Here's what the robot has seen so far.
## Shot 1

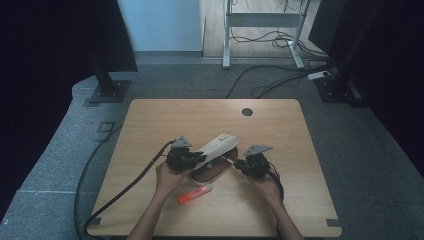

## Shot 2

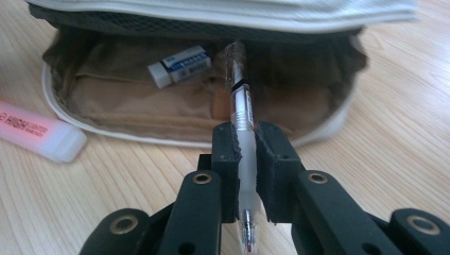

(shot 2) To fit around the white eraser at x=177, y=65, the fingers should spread 2.0 cm.
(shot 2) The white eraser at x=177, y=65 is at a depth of 17.2 cm.
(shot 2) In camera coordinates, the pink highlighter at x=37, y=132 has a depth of 15.1 cm.
